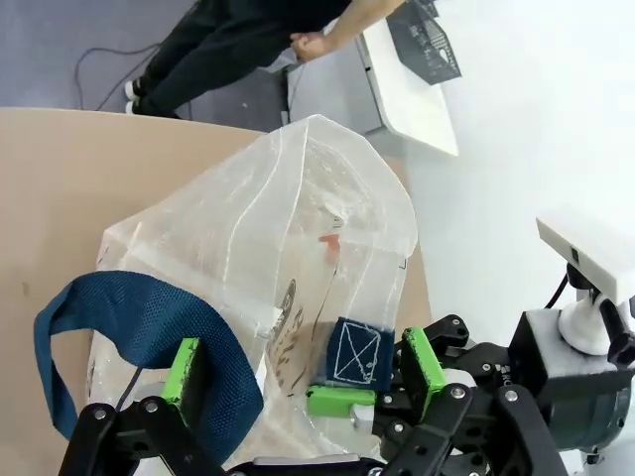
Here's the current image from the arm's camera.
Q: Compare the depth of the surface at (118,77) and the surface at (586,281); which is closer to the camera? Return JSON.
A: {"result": "surface at (586,281)"}
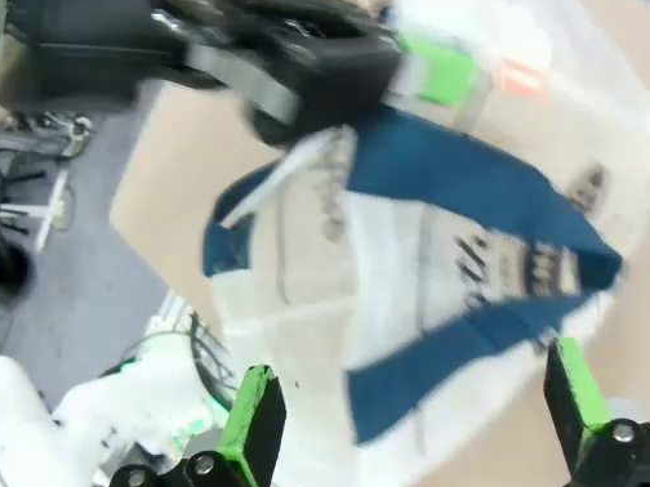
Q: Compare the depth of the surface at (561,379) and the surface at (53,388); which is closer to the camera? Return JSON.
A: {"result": "surface at (561,379)"}
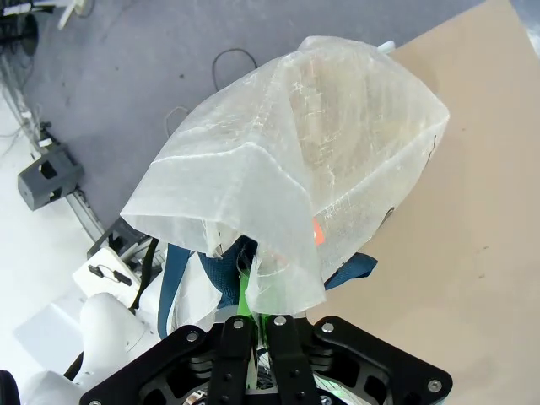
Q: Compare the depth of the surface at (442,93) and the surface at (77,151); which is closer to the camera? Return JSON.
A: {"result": "surface at (442,93)"}
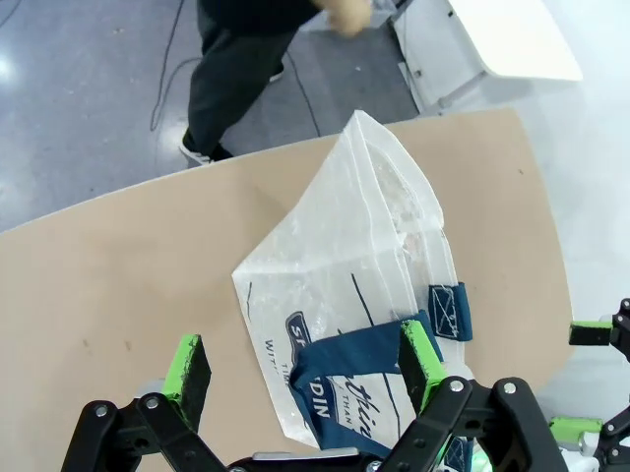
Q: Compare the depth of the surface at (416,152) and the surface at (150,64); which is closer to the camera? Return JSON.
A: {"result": "surface at (416,152)"}
